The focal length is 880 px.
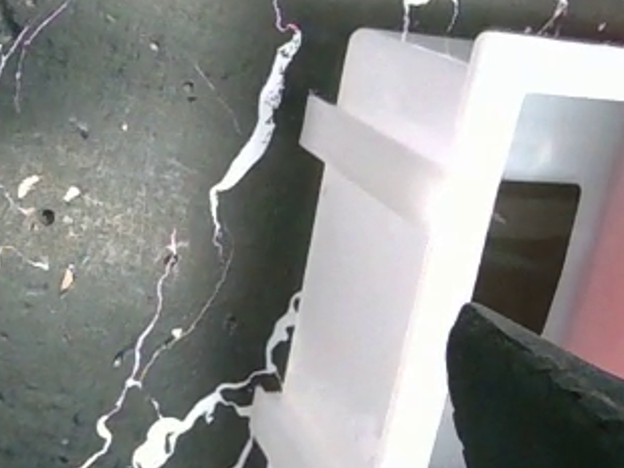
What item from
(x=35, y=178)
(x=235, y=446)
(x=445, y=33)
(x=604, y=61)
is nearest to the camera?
(x=604, y=61)

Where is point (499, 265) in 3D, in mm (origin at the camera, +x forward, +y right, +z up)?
(282, 57, -10)

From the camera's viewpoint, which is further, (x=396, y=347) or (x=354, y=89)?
(x=354, y=89)

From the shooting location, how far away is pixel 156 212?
0.770 feet

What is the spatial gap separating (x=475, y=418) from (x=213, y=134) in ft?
0.395

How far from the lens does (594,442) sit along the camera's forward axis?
0.100 metres

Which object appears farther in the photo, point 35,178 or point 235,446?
point 235,446

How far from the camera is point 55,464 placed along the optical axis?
0.252 m

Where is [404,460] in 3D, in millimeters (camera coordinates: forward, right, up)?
(198, 20, -50)

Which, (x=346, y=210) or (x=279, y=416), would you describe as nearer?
(x=346, y=210)

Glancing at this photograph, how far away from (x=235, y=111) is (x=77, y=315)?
71 mm

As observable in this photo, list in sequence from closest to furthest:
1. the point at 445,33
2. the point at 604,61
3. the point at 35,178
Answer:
the point at 604,61 → the point at 35,178 → the point at 445,33

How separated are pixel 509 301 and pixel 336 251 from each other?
0.264 ft

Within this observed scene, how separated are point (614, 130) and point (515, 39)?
0.424ft

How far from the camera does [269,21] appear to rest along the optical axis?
22.8cm

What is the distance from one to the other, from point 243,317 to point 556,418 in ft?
0.512

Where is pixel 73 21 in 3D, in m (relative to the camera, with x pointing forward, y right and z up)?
(0.208, -0.059, 0.052)

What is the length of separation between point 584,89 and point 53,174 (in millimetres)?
128

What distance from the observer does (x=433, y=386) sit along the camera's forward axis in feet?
0.639

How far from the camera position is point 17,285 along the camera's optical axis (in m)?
0.227

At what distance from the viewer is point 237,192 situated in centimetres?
24.2

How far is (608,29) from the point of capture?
10.63 inches

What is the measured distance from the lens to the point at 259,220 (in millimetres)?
248
